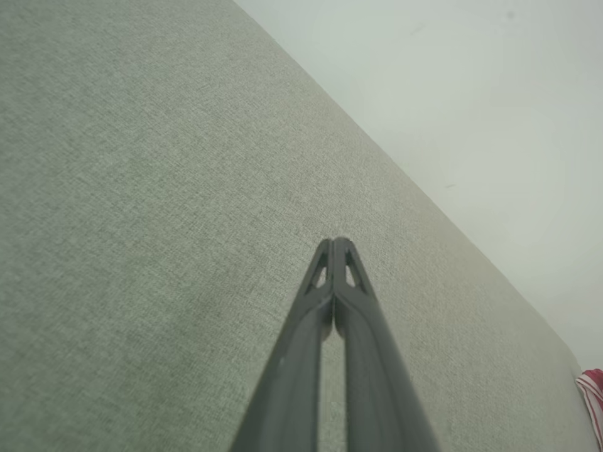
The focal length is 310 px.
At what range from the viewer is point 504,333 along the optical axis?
347 mm

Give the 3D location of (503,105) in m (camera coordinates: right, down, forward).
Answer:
(0.359, -0.216, 0.517)

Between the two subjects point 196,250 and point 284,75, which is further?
point 284,75

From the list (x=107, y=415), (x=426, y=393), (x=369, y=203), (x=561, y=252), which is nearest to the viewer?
(x=107, y=415)

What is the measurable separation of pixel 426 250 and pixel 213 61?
27.5 centimetres

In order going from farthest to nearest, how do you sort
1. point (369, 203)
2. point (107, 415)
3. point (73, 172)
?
point (369, 203) > point (73, 172) > point (107, 415)

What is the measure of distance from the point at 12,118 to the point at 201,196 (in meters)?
0.090

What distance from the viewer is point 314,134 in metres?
0.305

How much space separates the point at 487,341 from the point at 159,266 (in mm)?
322

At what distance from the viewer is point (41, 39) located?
0.595 feet

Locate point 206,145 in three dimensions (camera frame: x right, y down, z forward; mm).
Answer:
(-62, -52, 209)

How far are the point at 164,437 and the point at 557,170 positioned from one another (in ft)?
2.367

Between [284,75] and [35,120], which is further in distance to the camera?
[284,75]

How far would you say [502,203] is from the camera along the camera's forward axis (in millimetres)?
609

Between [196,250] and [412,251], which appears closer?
[196,250]

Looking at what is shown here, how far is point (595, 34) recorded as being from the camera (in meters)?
0.423

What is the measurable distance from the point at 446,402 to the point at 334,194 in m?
0.189

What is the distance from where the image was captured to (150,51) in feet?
0.752

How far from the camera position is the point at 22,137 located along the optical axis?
0.148 metres

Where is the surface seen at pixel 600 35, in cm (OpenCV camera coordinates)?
(46.1, -29.8, 42.2)

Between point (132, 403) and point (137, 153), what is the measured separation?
12.6cm

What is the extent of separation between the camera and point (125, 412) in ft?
0.391

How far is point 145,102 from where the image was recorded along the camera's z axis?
199 mm
